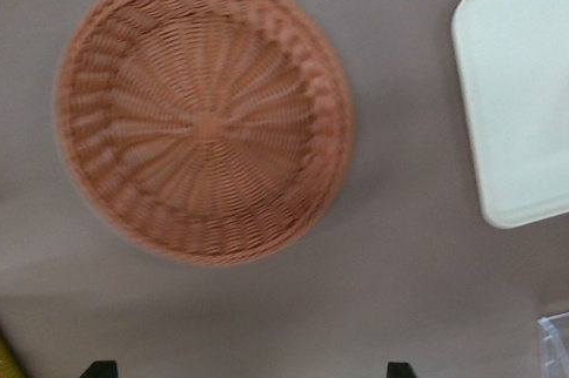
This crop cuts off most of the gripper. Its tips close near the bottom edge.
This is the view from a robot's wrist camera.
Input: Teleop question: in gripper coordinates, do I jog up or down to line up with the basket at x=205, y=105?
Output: Up
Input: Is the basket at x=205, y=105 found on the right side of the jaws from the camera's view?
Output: No
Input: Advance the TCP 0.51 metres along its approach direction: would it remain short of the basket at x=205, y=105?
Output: No
